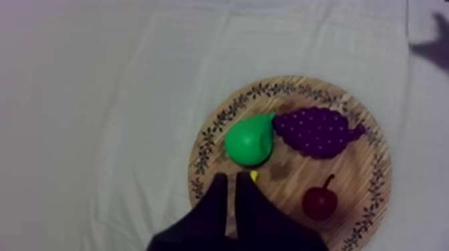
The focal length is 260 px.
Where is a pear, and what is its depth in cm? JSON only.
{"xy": [249, 139], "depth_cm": 36.3}
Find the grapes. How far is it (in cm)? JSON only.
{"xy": [314, 132], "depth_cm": 34.0}
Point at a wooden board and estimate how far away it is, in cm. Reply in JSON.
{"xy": [354, 173], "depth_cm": 34.9}
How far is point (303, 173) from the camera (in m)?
0.381
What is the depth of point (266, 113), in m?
0.415
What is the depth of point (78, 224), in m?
0.520
